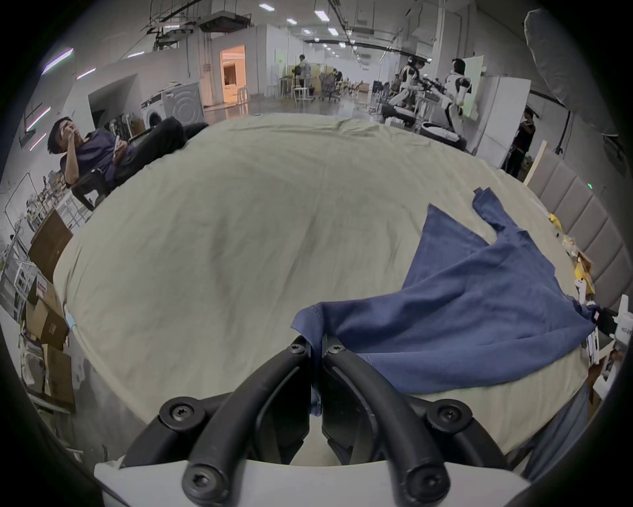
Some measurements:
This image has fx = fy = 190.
Q1. What depth would a depth sensor at the camera report for the spot at (379, 300)?
A. 281mm
B. 111mm
C. 177mm
A1. C. 177mm

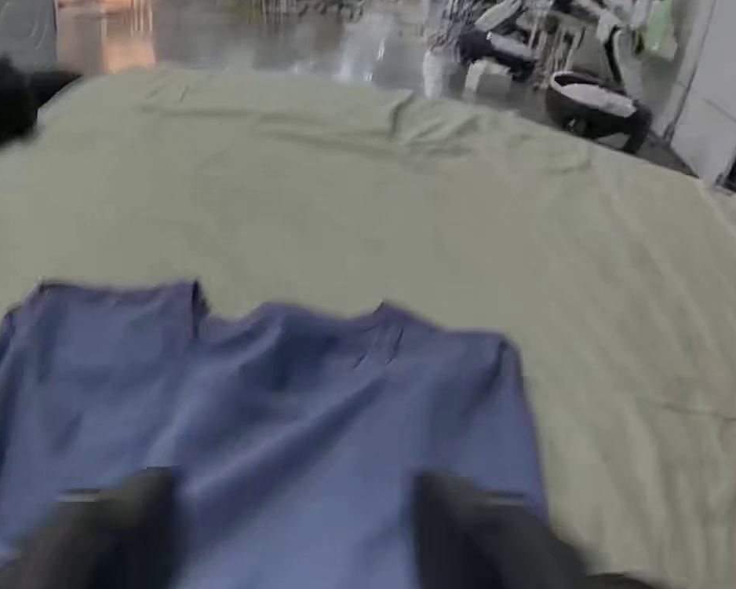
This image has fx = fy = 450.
Q2. What depth would a depth sensor at the camera report for the spot at (90, 228)?
A. 1426mm
B. 383mm
C. 739mm
A2. B. 383mm

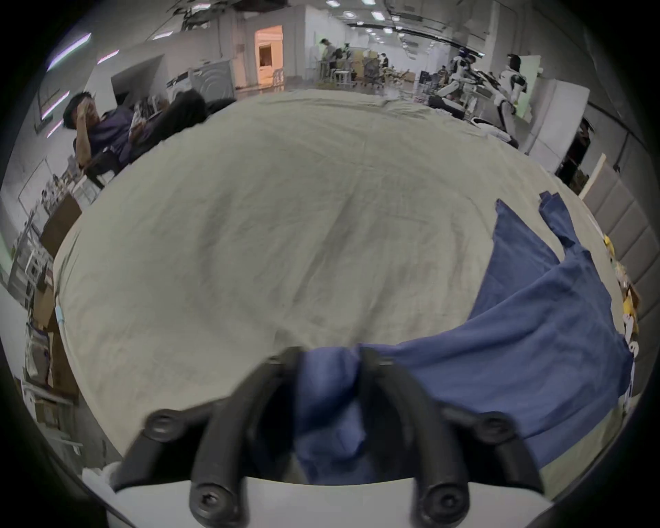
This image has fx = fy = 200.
Q3. What depth would a depth sensor at the camera report for the spot at (300, 110)?
A. 192mm
B. 410mm
A3. B. 410mm

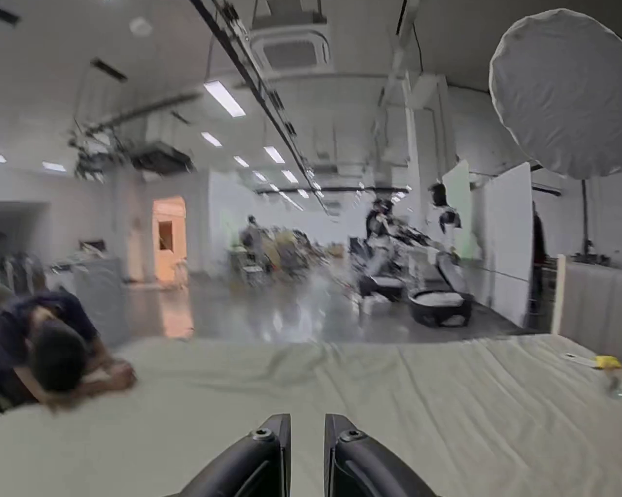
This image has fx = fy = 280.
Q4. What depth would a depth sensor at the camera report for the spot at (146, 111)?
A. 9855mm
B. 20573mm
C. 42950mm
D. 4720mm
A4. D. 4720mm

